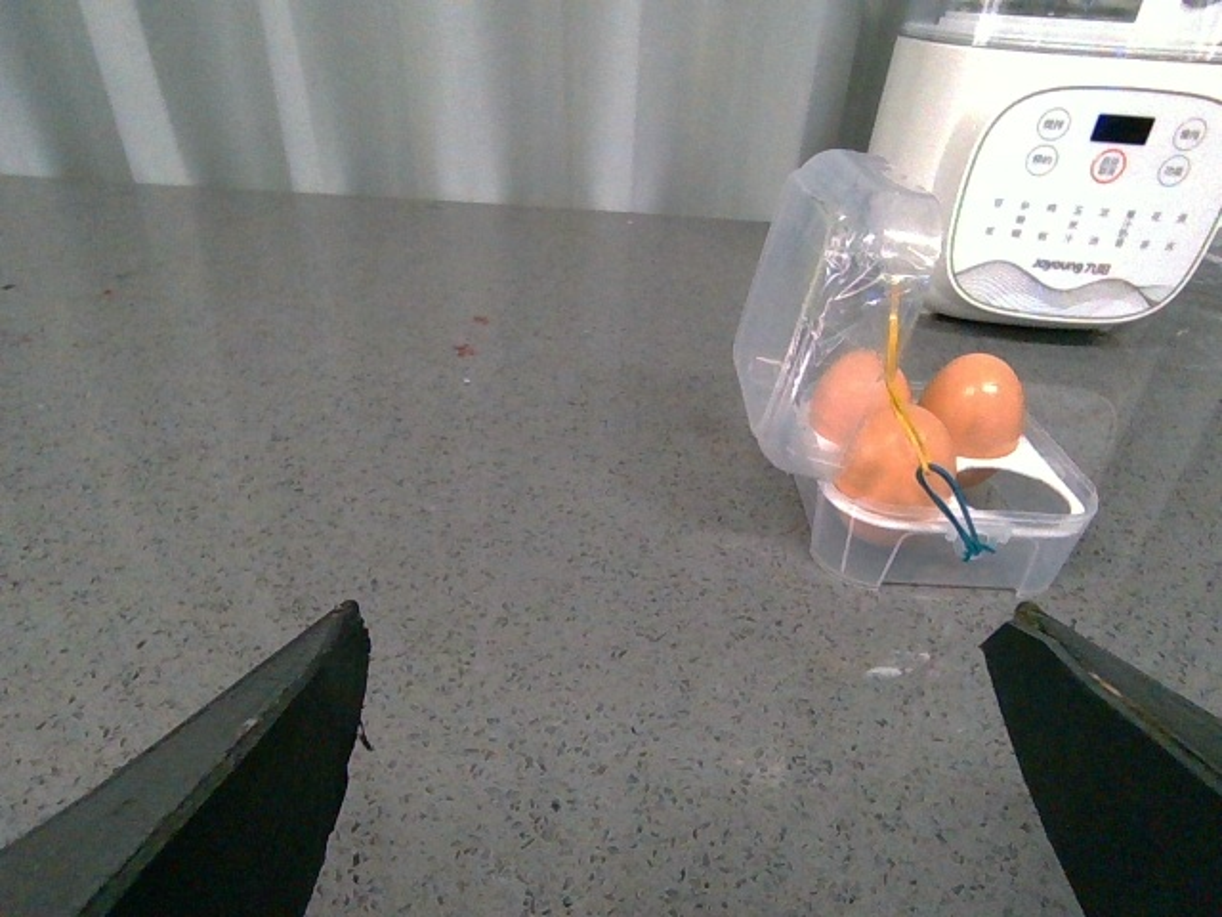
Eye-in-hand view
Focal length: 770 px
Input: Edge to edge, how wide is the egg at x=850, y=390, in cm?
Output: 3.1 cm
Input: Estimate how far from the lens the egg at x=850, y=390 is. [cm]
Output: 24.5 cm
